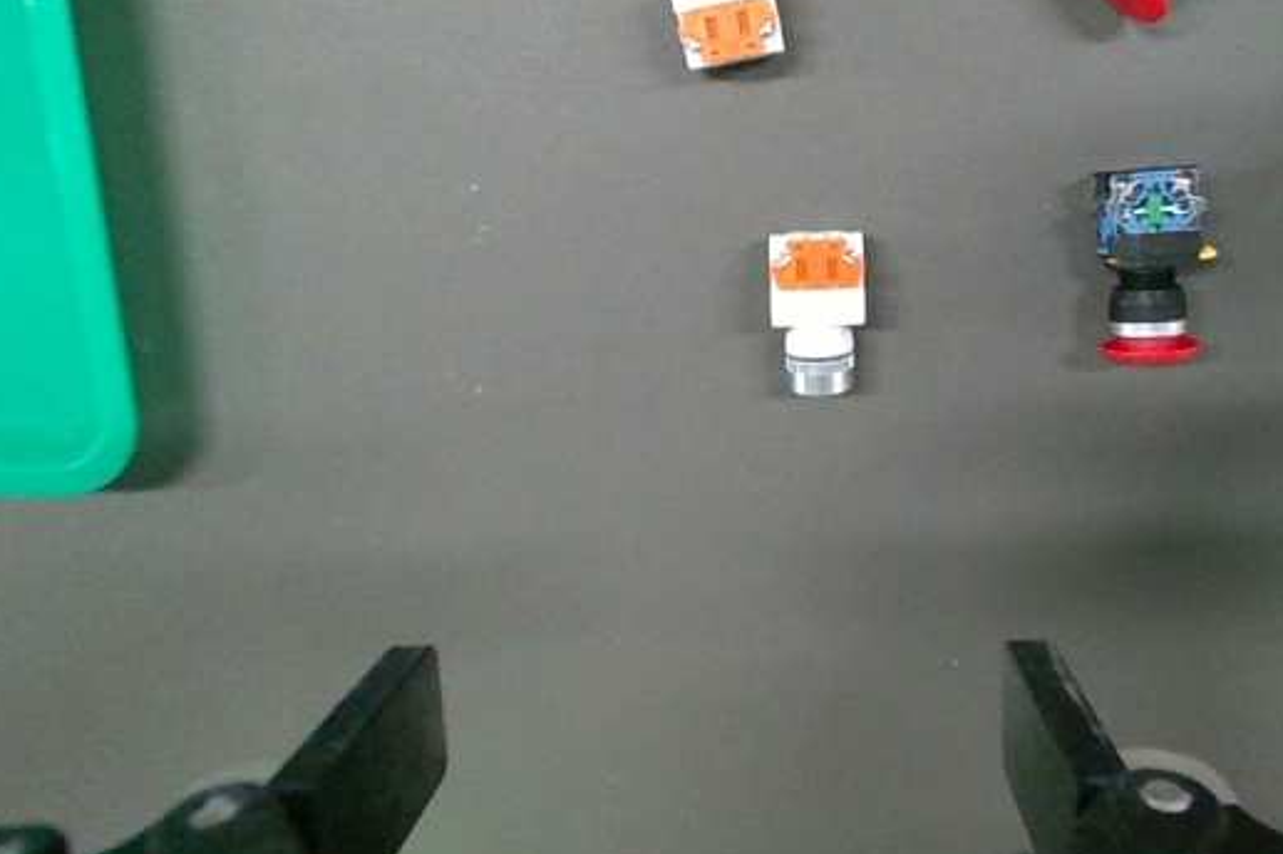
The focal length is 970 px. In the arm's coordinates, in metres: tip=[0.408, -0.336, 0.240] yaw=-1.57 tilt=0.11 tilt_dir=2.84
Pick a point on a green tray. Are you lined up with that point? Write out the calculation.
Green tray: at (60, 393)
Where the gripper would land: (781, 375)
Error right in the image ~ -0.314 m
Error up in the image ~ -0.002 m
Image right, in the arm's axes = (cos(yaw), sin(yaw)) = (cos(-1.57), sin(-1.57)) = (0.001, -1.000)
Image up, in the arm's axes = (-sin(yaw), cos(yaw)) = (1.000, 0.001)
Move = error right * image right + error up * image up = -0.314 * (0.001, -1.000) + (-0.002) * (1.000, 0.001) = (-0.002, 0.314) m
Goal = tip + move = (0.408, -0.336) + (-0.002, 0.314) = (0.406, -0.022) m
Distance to move = sqrt((-0.002)**2 + 0.314**2) = 0.314 m
Lined up (within 0.02 m)? 0.314 >= 0.02, so no
